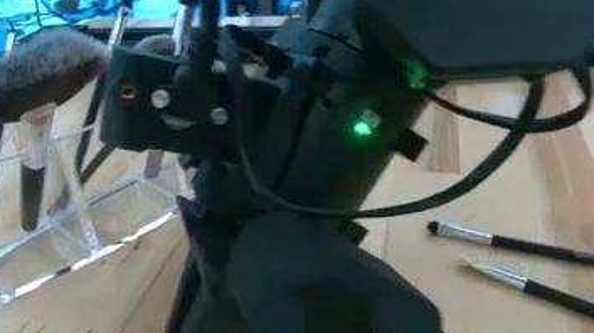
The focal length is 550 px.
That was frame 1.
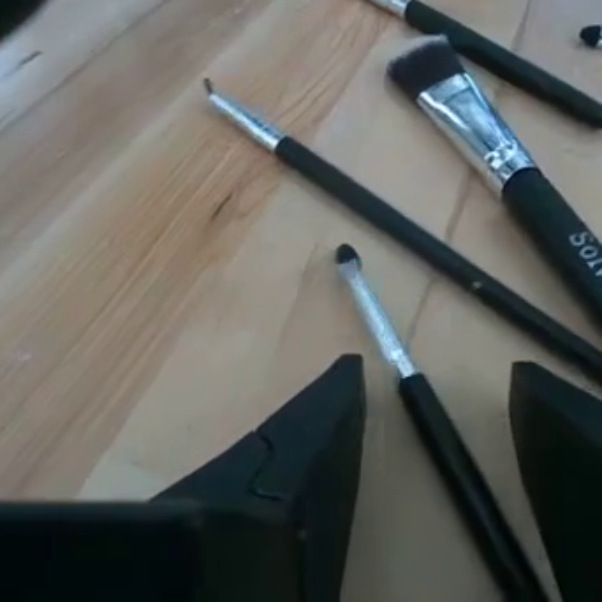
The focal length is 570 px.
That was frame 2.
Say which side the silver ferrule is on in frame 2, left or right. right
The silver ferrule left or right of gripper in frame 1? right
